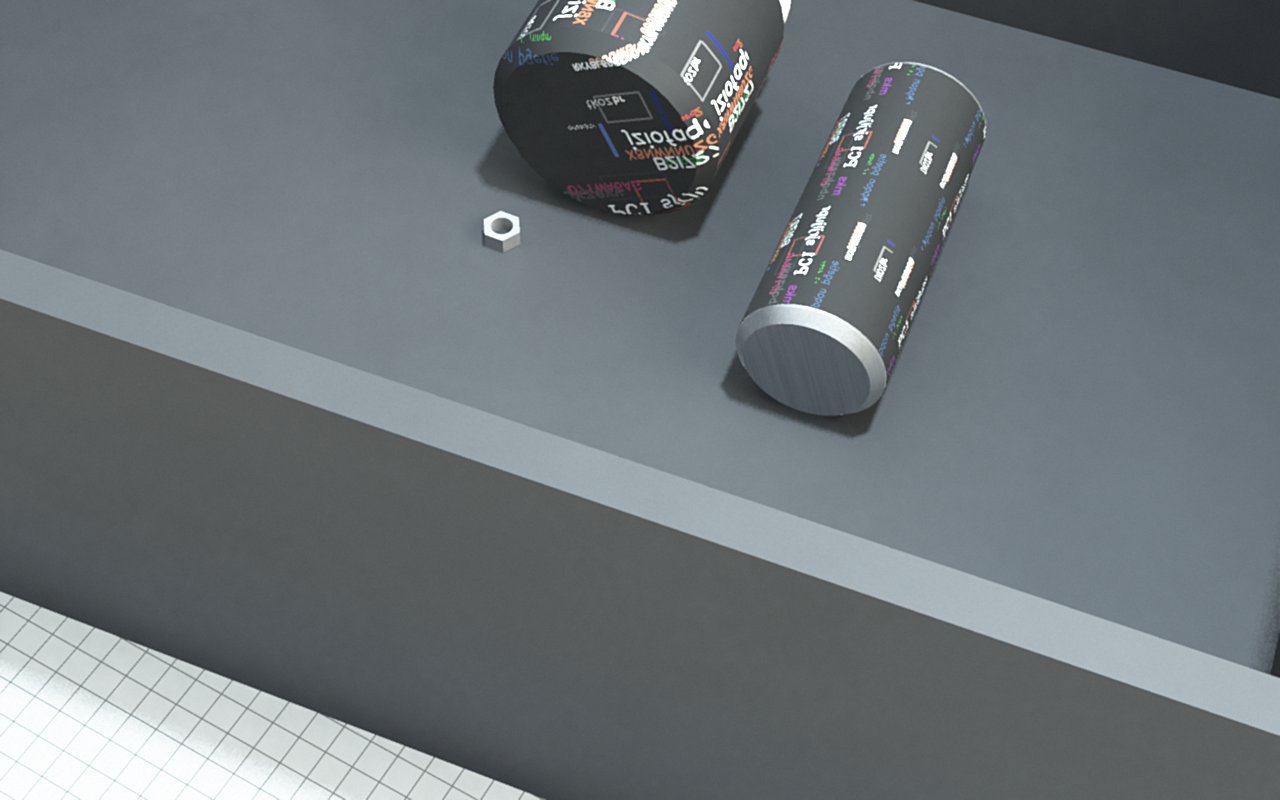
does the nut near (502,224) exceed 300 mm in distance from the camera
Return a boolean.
True
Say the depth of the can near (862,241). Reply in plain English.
Somewhere near 616 mm.
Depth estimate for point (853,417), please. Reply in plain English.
638 mm.
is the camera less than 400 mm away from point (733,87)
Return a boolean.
False
